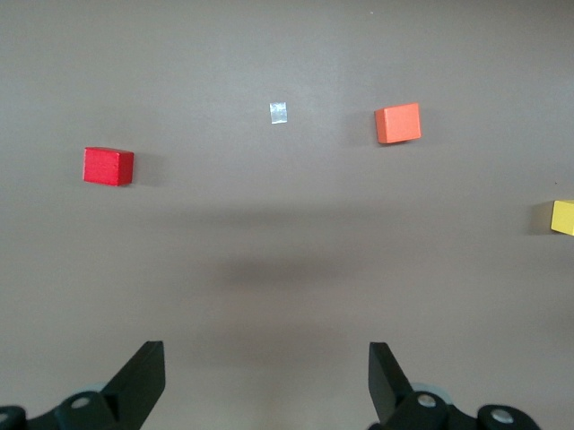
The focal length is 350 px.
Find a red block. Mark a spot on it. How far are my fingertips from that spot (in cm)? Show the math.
Where the fingertips would meet: at (267, 350), depth: about 16.4 cm
Red block: at (108, 166), depth: about 49.6 cm
Ahead = object depth - fingertip depth = 49.6 - 16.4 = 33.2 cm
Right of the fingertips: about -24.9 cm
Down from the fingertips: about -13.8 cm
Total distance = sqrt(ahead^2 + right^2 + down^2) = sqrt(33.2^2 + (-24.9)^2 + (-13.8)^2) = 43.7 cm
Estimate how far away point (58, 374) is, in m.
0.621
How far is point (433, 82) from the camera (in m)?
0.531
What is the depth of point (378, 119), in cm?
52.2
